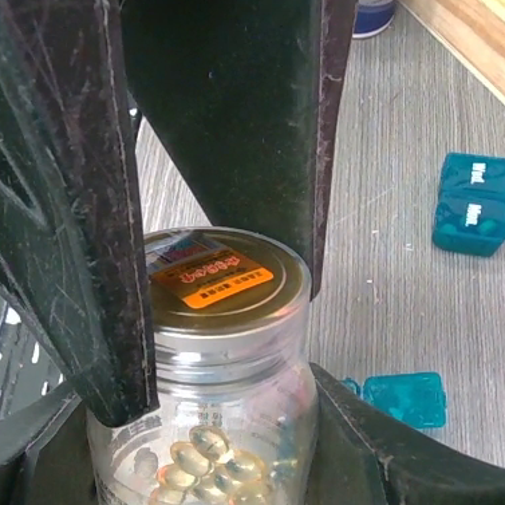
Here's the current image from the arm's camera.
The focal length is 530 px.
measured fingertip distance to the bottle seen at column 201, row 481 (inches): 2.0
